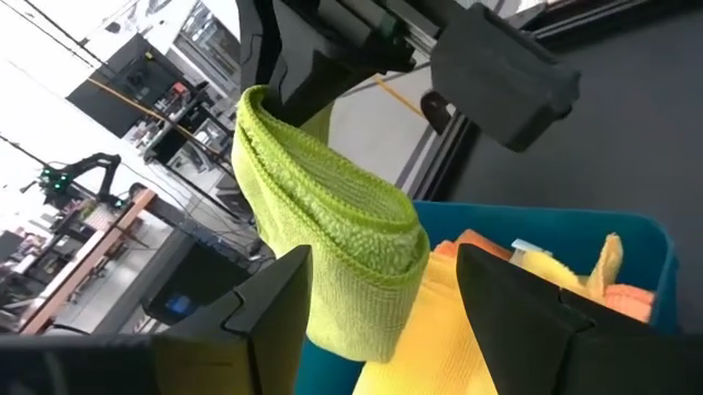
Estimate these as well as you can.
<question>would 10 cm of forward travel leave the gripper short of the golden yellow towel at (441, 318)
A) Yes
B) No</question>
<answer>B)</answer>
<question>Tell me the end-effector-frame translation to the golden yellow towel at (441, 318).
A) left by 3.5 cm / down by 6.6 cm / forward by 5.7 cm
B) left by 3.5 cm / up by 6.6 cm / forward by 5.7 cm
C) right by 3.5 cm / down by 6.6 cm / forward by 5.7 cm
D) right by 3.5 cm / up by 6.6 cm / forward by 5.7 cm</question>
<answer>C)</answer>
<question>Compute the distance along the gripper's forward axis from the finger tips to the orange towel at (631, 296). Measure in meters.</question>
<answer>0.007 m</answer>
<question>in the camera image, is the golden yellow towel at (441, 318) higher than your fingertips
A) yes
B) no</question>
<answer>B)</answer>
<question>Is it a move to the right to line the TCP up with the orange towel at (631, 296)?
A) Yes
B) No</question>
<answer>A)</answer>
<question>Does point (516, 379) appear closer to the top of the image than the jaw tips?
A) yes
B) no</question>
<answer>B)</answer>
